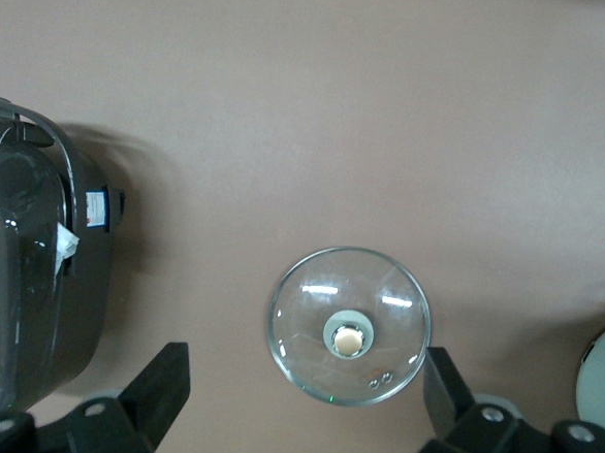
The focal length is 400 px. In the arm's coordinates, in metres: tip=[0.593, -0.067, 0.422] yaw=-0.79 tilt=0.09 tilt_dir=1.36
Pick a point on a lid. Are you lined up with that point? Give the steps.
Lid: pixel (348, 325)
Where the gripper would land: (340, 255)
Error right in the image ≈ 0.010 m
Error up in the image ≈ -0.090 m
Image right, in the arm's axes = (cos(yaw), sin(yaw)) = (cos(-0.79), sin(-0.79)) = (0.704, -0.710)
Image up, in the arm's axes = (-sin(yaw), cos(yaw)) = (0.710, 0.704)
Move = error right × image right + error up × image up = 0.010 × (0.704, -0.710) + (-0.090) × (0.710, 0.704) = (-0.057, -0.070) m
Goal = tip + move = (0.593, -0.067) + (-0.057, -0.070) = (0.536, -0.137) m
Length of the move = √((-0.057)² + (-0.070)²) = 0.090 m
Lined up (within 0.02 m)? 0.090 ≥ 0.02, so no
